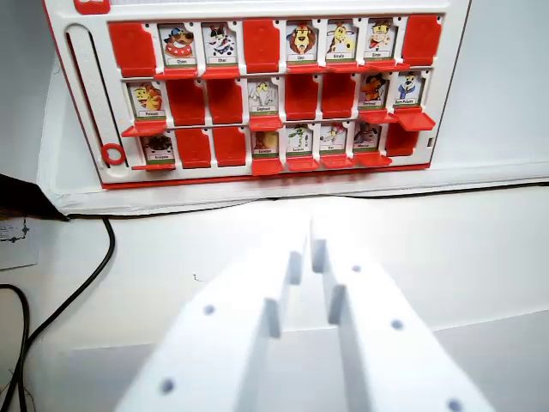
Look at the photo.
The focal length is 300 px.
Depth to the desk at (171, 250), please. The camera is 281 millimeters from the desk at (171, 250).
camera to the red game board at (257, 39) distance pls About 230 millimeters from the camera.
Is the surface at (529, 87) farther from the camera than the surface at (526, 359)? yes
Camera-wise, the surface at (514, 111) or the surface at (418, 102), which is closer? The surface at (418, 102) sits closer.
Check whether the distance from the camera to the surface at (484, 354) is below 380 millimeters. yes
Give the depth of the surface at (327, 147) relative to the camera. About 287 millimeters.
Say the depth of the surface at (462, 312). About 272 millimeters from the camera.
